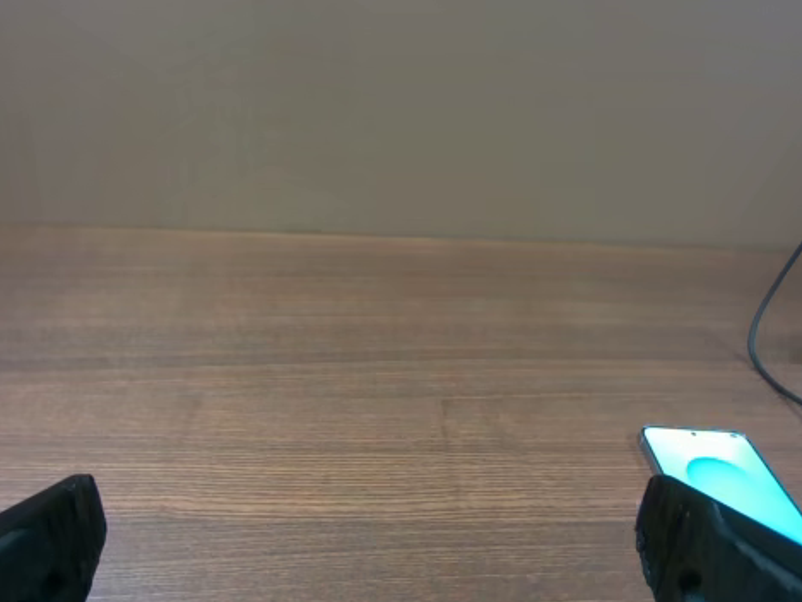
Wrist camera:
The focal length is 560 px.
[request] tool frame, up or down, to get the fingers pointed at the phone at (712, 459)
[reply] Go down.
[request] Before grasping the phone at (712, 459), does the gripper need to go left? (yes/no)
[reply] No.
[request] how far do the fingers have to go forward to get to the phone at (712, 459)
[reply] The phone at (712, 459) is 19.7cm ahead.
